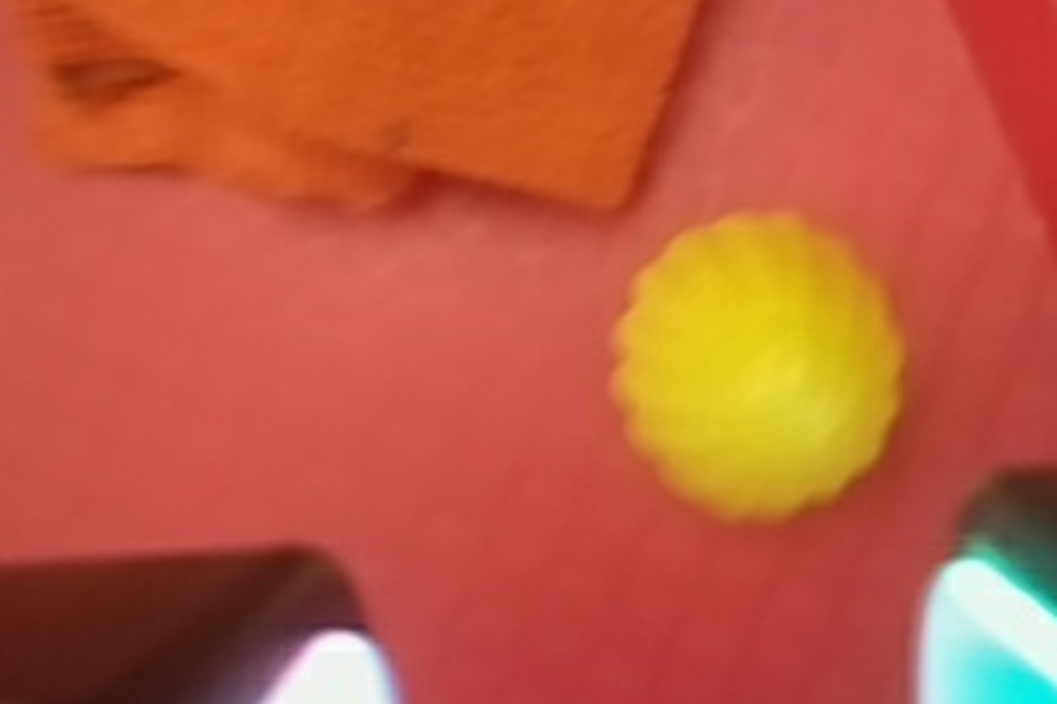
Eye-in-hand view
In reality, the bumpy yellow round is 33 mm wide.
